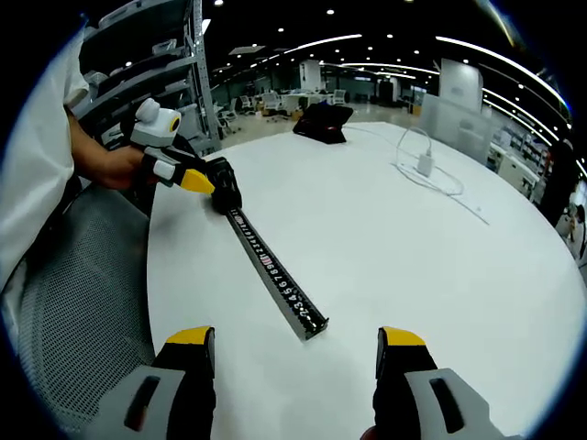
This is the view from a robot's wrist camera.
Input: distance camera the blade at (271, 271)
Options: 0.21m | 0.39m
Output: 0.21m
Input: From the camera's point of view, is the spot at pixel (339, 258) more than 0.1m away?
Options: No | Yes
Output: Yes
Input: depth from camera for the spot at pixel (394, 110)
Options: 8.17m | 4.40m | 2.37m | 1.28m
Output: 4.40m
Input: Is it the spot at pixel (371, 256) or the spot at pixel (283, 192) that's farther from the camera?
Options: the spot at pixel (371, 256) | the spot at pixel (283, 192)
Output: the spot at pixel (283, 192)
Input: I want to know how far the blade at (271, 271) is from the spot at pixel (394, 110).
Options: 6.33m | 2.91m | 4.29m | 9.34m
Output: 6.33m
